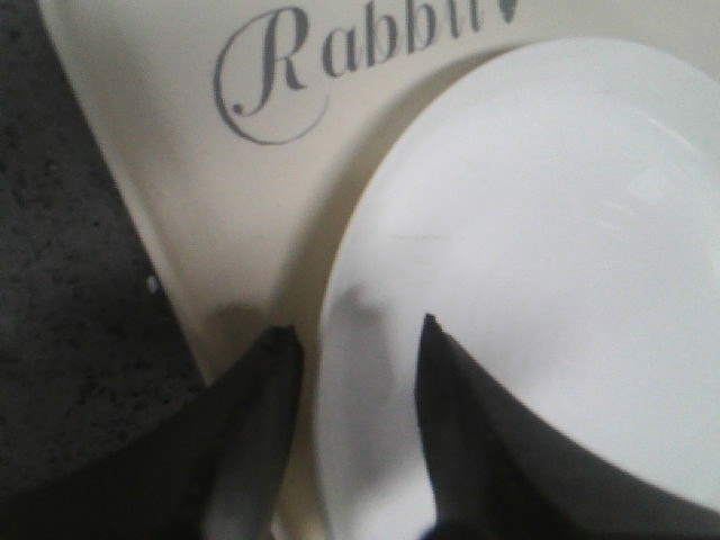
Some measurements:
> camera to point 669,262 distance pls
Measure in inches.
7.1in.
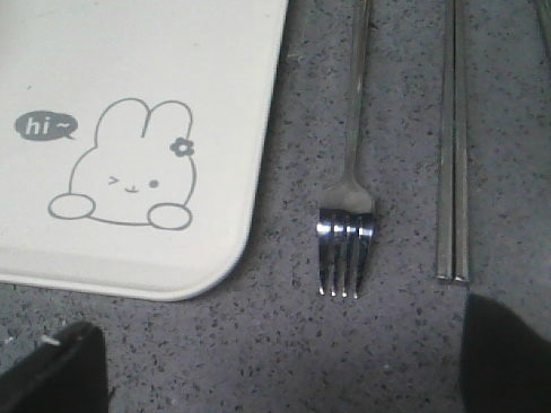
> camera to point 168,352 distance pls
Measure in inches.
9.1in.
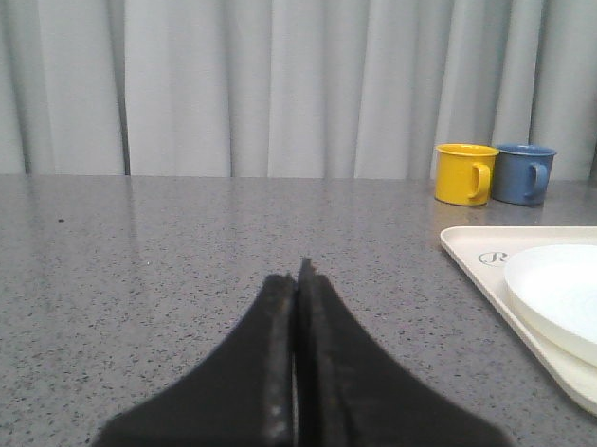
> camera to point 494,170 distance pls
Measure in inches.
24.1in.
